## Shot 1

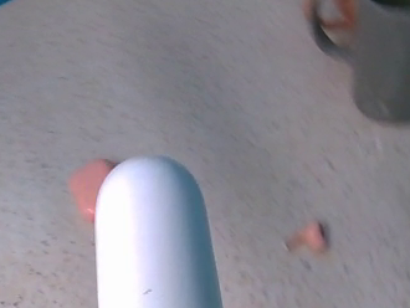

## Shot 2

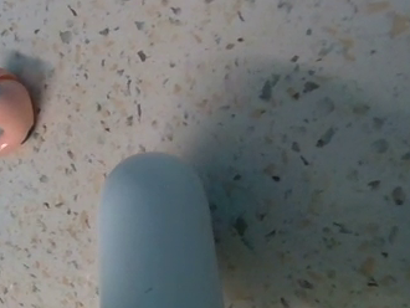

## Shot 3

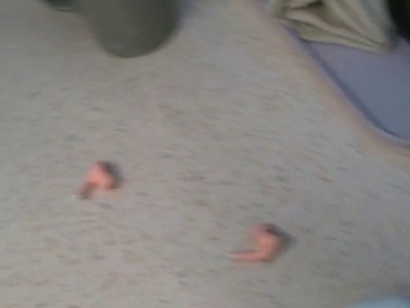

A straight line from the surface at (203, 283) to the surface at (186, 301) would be 1.5 cm long.
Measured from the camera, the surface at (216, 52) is 40.5 cm away.
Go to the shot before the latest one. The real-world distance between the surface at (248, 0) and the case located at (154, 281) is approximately 6.3 cm.
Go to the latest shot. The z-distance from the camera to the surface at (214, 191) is 33.2 cm.
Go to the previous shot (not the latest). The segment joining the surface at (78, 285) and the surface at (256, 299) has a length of 6.0 cm.
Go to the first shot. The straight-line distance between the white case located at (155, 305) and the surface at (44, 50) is 55.5 cm.
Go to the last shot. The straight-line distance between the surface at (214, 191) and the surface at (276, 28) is 15.8 cm.
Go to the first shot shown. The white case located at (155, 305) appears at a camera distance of 7.6 cm.
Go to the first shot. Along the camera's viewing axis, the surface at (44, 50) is 57.8 cm out.
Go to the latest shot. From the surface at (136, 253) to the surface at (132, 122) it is 11.0 cm.
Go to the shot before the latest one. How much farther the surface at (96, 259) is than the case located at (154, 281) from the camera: 6.3 cm.
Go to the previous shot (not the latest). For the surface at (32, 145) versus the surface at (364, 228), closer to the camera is the surface at (364, 228).
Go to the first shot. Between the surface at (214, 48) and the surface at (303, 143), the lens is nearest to the surface at (303, 143).
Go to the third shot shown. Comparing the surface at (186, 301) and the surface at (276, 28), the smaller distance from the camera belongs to the surface at (186, 301).
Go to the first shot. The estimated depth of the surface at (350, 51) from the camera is 42.5 cm.
